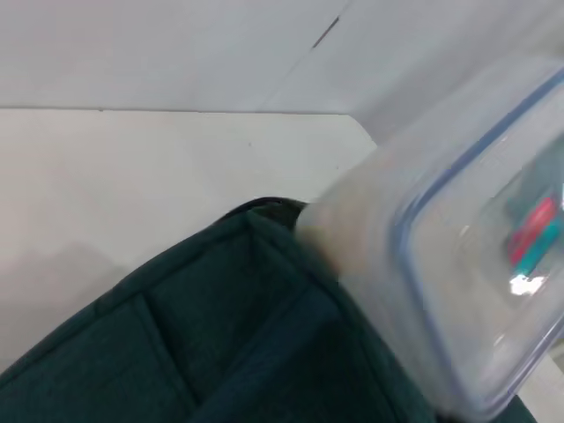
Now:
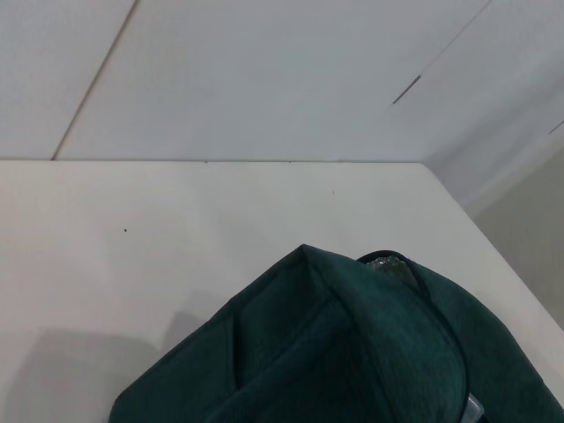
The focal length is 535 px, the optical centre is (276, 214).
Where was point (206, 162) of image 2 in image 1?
[100, 110]
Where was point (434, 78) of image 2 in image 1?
[354, 21]
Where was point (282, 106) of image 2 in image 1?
[183, 46]
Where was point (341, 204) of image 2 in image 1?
[259, 158]
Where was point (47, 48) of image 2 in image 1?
out of view
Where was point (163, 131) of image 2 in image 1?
[38, 73]
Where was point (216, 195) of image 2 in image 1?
[111, 147]
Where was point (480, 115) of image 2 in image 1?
[405, 64]
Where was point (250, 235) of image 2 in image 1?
[151, 191]
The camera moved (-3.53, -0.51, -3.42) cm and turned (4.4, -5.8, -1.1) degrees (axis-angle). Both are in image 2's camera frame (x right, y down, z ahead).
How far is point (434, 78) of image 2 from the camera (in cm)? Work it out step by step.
In image 1: (354, 21)
Lens distortion: small
Corrected for the turn = (354, 21) rotated by (-4.4, 5.8, 1.1) degrees = (411, 65)
Disparity in x = 411 - 434 = -23 px
Pixels from centre = 411 - 276 = 135 px
Depth = (focal length * move right - pixels from centre * move ahead) / disparity = (535 * (-3.53) - 135 * (-3.42)) / (-23) = (-1888.55 - (-461.7)) / (-23) = -1426.85 / (-23) = 62.0 cm
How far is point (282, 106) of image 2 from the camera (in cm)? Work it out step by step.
In image 1: (183, 46)
Lens distortion: small
Corrected for the turn = (183, 46) rotated by (-4.4, 5.8, 1.1) degrees = (242, 91)
Disparity in x = 242 - 282 = -40 px
Pixels from centre = 242 - 276 = -34 px
Depth = (focal length * move right - pixels from centre * move ahead) / disparity = (535 * (-3.53) - (-34) * (-3.42)) / (-40) = (-1888.55 - 116.28) / (-40) = -2004.83 / (-40) = 50.1 cm
